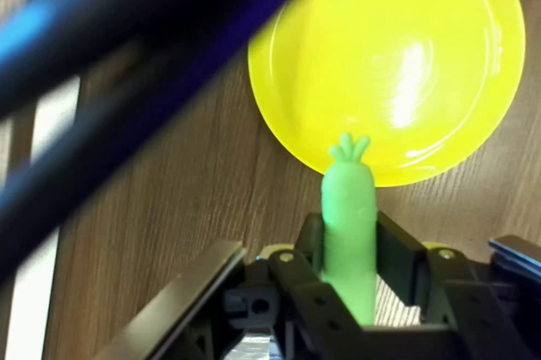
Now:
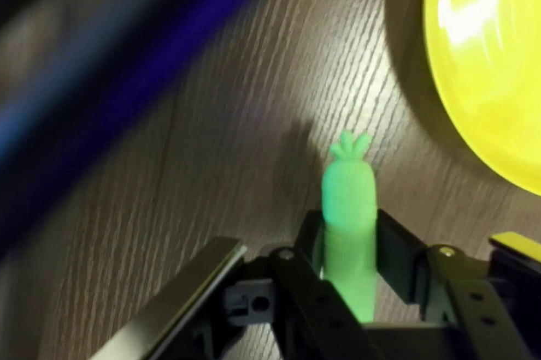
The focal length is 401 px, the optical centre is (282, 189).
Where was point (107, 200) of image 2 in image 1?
[105, 196]
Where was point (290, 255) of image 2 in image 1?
on the gripper
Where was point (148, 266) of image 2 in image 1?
[129, 234]
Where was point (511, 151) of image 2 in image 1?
hidden
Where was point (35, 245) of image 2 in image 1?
[71, 222]
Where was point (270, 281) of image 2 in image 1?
on the gripper
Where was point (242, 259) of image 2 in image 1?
on the gripper
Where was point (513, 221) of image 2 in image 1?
hidden
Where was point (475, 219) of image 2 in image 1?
hidden
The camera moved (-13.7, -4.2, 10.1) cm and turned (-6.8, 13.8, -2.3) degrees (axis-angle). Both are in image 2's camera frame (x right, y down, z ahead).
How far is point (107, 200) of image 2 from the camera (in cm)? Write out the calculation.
Same point in image 1: (105, 196)
Lens distortion: small
Without the rotation = (105, 196) rotated by (6.8, -13.8, 2.3) degrees = (-28, 135)
Shift in x = -28 - 107 = -135 px
Pixels from centre = -28 - 282 = -310 px
Depth = (focal length × move right - pixels from centre × move ahead) / shift = (401 × (-13.7) - (-310) × 10.1) / (-135) = (-5493.7 - (-3131)) / (-135) = -2362.7 / (-135) = 17.5 cm
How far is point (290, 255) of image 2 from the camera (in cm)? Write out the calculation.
Same point in image 1: it moves with the camera, so can't triangulate
Depth ≈ 12.4 cm
